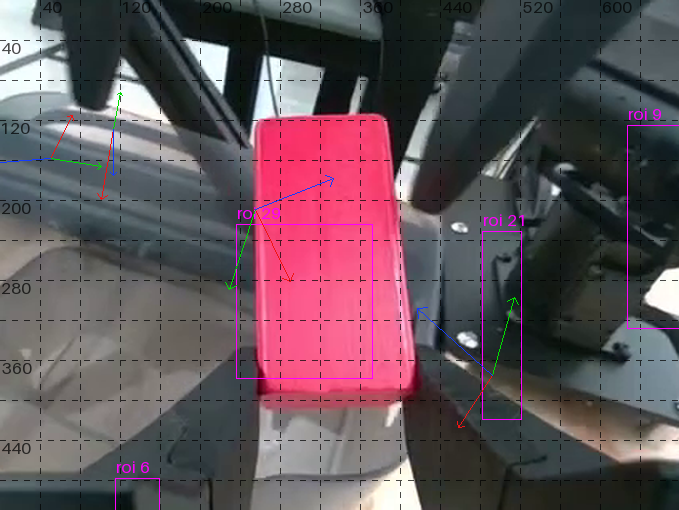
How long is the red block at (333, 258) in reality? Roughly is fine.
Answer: 0.06 m
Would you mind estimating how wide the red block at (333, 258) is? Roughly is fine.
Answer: 0.03 m
